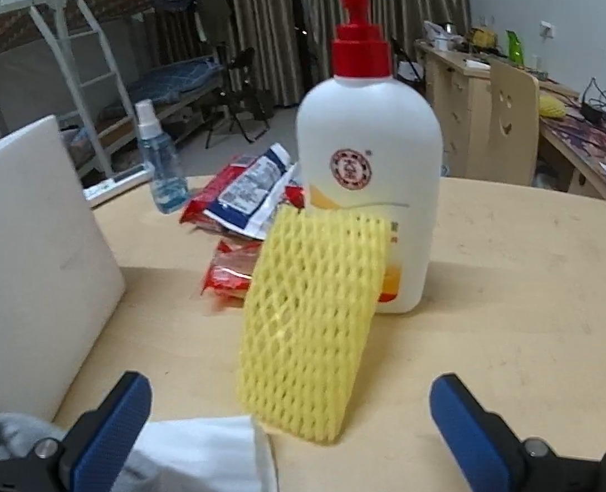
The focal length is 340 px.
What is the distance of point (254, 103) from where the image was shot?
2.886 metres

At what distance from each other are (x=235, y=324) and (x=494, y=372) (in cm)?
17.2

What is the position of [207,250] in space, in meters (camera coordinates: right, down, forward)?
(-0.085, 0.003, 0.296)

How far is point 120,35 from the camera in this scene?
2717 mm

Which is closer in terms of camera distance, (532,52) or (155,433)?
(155,433)

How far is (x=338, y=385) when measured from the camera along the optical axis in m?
0.150

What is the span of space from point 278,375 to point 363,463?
0.063m

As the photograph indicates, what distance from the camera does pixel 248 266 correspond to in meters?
0.231

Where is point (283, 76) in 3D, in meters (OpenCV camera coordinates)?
(-0.182, -1.763, 3.228)

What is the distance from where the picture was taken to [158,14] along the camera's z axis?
2882 mm

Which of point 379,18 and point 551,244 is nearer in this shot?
point 551,244

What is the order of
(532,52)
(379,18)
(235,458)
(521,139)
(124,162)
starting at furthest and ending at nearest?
1. (379,18)
2. (124,162)
3. (532,52)
4. (521,139)
5. (235,458)

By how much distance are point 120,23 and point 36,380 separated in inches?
155.36

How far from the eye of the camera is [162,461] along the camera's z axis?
0.139 meters

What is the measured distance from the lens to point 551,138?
1.751 feet

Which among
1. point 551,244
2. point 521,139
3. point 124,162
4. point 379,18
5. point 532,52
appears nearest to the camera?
point 551,244

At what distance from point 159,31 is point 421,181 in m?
4.075

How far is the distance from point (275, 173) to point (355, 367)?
0.224 meters

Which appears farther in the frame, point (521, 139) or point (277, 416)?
point (521, 139)

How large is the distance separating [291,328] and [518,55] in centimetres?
227.7

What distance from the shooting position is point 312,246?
0.540 ft

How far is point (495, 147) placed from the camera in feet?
2.650

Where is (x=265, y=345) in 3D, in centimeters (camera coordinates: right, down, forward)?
(-1.9, 5.0, 16.6)
